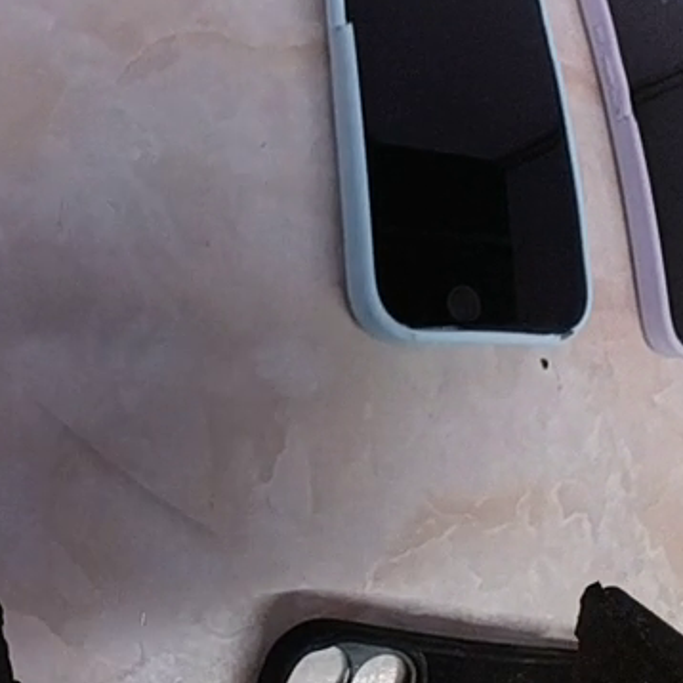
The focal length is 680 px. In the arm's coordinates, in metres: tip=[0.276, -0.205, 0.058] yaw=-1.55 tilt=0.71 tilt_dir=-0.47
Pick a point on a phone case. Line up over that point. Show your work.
Phone case: at (369, 310)
Spot straight below the gripper: (203, 570)
Gap right in the image: about 0.037 m
Gap up in the image: about 0.059 m
Image right, in the arm's axes = (cos(yaw), sin(yaw)) = (cos(-1.55), sin(-1.55)) = (0.021, -1.000)
Image up, in the arm's axes = (-sin(yaw), cos(yaw)) = (1.000, 0.021)
Move = gap right * image right + gap up * image up = 0.037 * (0.021, -1.000) + 0.059 * (1.000, 0.021) = (0.060, -0.036) m
New position = tip + move = (0.276, -0.205) + (0.060, -0.036) = (0.336, -0.241) m
Distance to move = sqrt(0.060^2 + (-0.036)^2) = 0.070 m
Already lined up (within 0.02 m)? 0.070 >= 0.02, so no
